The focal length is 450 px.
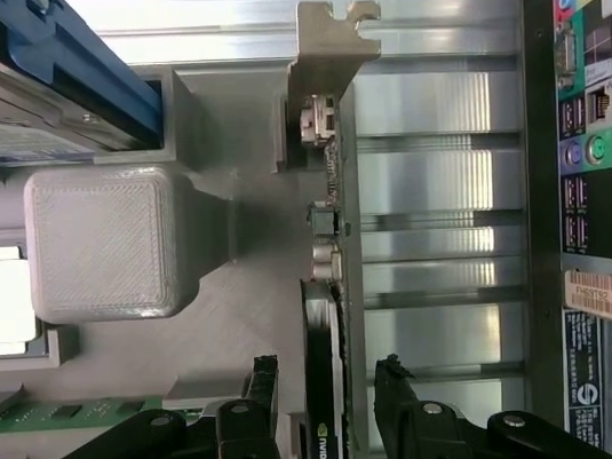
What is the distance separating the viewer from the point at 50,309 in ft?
0.263

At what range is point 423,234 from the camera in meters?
0.230

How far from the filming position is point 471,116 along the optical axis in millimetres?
229

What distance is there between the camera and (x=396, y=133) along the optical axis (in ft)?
0.749

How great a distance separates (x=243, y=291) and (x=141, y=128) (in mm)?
93

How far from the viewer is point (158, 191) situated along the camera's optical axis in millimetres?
81

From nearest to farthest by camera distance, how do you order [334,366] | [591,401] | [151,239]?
1. [151,239]
2. [334,366]
3. [591,401]

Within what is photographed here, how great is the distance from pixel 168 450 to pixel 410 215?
169 millimetres

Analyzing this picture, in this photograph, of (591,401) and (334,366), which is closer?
(334,366)

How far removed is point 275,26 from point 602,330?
22.0cm

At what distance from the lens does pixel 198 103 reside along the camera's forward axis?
217mm

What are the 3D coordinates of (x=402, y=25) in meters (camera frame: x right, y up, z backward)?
(0.049, 0.103, -0.227)

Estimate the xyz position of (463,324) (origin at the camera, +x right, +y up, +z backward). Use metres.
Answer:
(0.081, -0.049, -0.231)

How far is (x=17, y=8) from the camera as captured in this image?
86 millimetres

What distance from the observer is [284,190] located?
22.2 cm

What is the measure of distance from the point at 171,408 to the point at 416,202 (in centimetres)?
15.2

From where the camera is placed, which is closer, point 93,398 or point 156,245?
point 156,245

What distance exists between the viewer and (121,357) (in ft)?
0.718

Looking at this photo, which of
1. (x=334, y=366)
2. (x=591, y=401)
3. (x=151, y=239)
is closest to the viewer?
(x=151, y=239)

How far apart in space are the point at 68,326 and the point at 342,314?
0.143 m

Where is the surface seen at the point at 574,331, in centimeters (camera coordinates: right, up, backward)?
(13.0, -4.9, -21.5)

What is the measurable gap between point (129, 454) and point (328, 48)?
0.092 metres

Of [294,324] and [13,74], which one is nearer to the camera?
[13,74]
